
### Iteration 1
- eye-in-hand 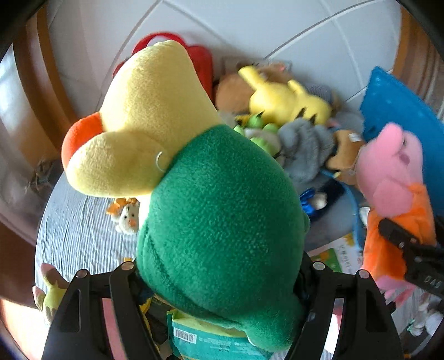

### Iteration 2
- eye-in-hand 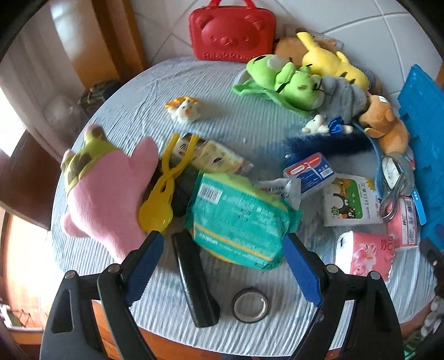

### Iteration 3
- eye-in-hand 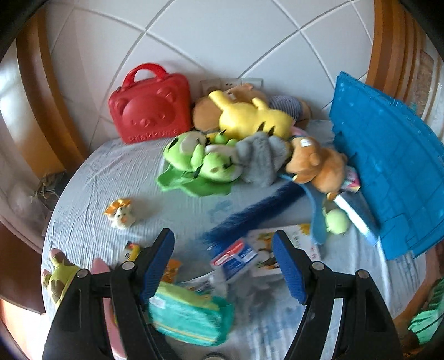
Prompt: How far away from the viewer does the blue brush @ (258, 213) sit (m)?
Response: roughly 0.373m

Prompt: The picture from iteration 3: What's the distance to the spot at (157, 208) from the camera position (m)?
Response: roughly 0.420m

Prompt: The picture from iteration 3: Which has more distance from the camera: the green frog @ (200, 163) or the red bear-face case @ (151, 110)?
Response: the red bear-face case

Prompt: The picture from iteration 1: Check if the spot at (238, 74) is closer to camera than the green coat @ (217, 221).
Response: no

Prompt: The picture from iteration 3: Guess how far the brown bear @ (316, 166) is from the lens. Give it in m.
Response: roughly 0.349m

